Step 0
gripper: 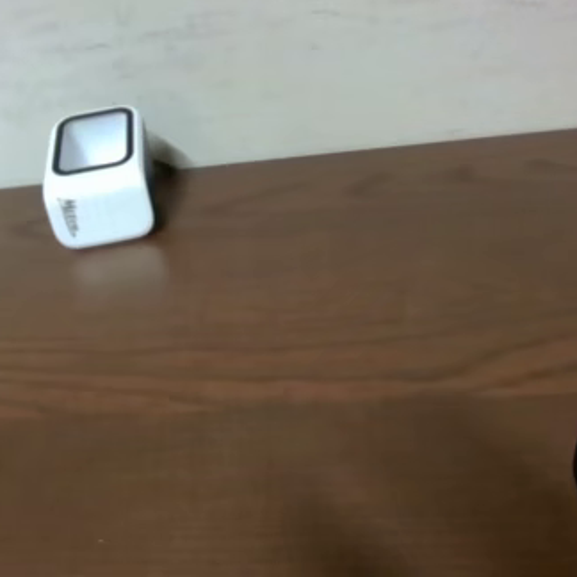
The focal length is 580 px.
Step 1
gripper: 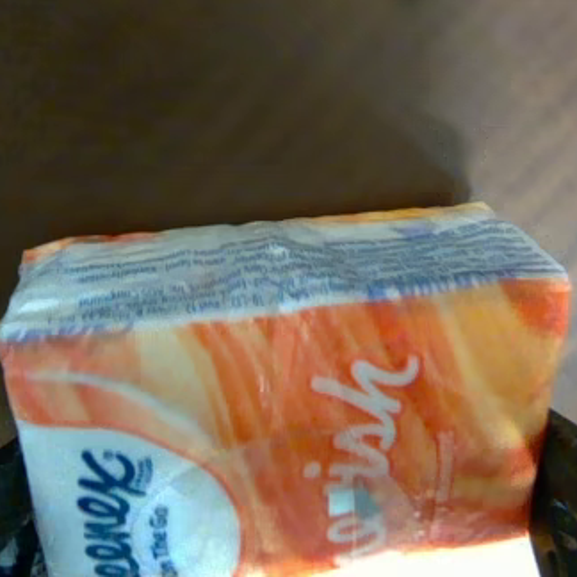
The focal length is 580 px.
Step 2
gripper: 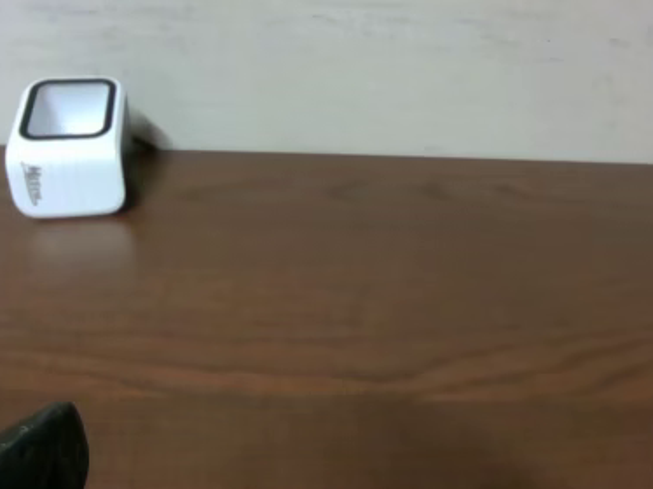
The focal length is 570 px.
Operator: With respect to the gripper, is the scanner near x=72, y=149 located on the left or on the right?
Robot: left
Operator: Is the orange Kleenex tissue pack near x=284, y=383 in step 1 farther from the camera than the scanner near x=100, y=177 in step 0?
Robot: no
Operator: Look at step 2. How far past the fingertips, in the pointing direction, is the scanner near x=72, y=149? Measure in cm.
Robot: 36.4 cm
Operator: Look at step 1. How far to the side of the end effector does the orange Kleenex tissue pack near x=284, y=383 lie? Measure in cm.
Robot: right: 0.1 cm
